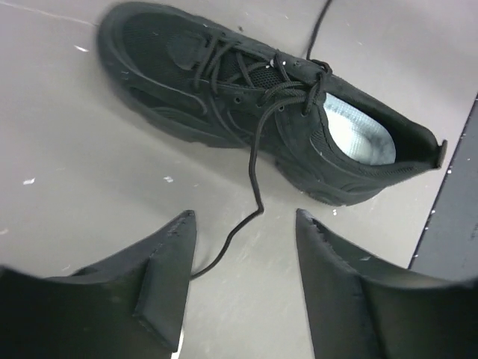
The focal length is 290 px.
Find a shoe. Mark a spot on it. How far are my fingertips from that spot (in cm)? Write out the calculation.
Where the fingertips would meet: pixel (244, 217), depth ≈ 14.9 cm
Shoe: pixel (208, 84), depth ≈ 20.0 cm
Ahead = object depth - fingertip depth = 20.0 - 14.9 = 5.1 cm
Right of the fingertips ≈ -2.5 cm
Down from the fingertips ≈ -8.5 cm
Distance = √(ahead² + right² + down²) = √(5.1² + (-2.5)² + (-8.5)²) = 10.2 cm
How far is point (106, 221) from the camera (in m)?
0.256
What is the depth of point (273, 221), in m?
0.293
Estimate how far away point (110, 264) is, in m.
0.080
